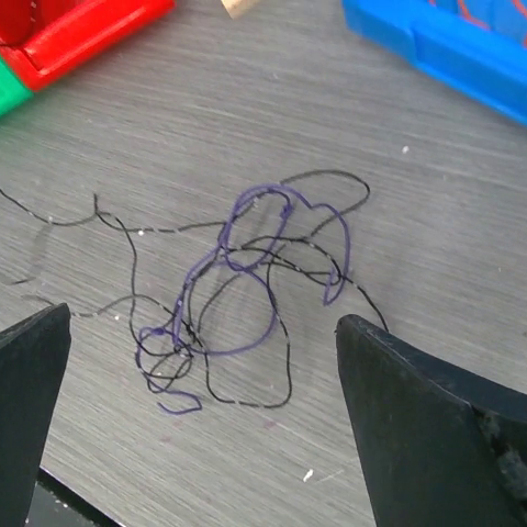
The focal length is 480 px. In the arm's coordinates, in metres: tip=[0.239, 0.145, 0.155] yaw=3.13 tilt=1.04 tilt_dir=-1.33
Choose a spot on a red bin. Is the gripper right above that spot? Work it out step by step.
Red bin: at (47, 37)
Going straight down, the gripper lands at: (300, 316)
Offset right in the picture ~ -0.152 m
Offset up in the picture ~ 0.182 m
Picture right, in the arm's axes = (cos(yaw), sin(yaw)) = (cos(3.13), sin(3.13)) = (-1.000, 0.012)
Picture up, in the arm's axes = (-sin(yaw), cos(yaw)) = (-0.012, -1.000)
Move = offset right * picture right + offset up * picture up = -0.152 * (-1.000, 0.012) + 0.182 * (-0.012, -1.000) = (0.150, -0.184) m
Goal = tip + move = (0.239, 0.145) + (0.150, -0.184) = (0.389, -0.039) m
Length of the move = sqrt(0.150**2 + (-0.184)**2) = 0.237 m
Lined up (within 0.02 m)? 0.237 >= 0.02, so no
